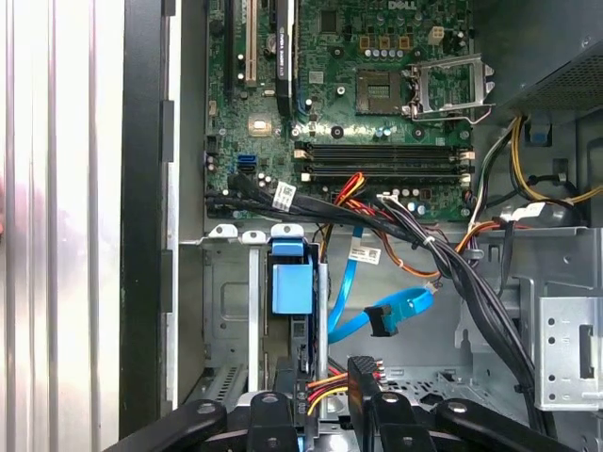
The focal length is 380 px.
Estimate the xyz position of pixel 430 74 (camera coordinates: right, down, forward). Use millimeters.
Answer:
(121, -144, 344)

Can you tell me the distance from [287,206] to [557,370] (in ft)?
0.614

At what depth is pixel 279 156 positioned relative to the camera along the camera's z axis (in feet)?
1.118

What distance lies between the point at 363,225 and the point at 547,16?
18.9 cm

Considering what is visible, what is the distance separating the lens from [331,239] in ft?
1.158

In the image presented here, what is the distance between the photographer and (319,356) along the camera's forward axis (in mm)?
208

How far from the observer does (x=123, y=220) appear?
0.182m

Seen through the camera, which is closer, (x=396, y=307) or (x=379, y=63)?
(x=396, y=307)

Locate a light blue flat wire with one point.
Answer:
(377,316)

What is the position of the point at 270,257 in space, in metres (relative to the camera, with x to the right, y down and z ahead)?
(-0.015, 0.015, 0.202)

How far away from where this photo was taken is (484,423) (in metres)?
0.101

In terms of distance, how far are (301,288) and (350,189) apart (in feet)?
0.343

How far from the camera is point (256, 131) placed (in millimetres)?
341

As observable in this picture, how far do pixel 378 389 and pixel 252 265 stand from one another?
10.0 centimetres

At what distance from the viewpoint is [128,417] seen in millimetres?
179

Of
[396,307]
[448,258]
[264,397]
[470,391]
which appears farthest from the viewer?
[470,391]

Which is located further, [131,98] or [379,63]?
[379,63]

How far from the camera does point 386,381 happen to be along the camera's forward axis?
1.129 feet
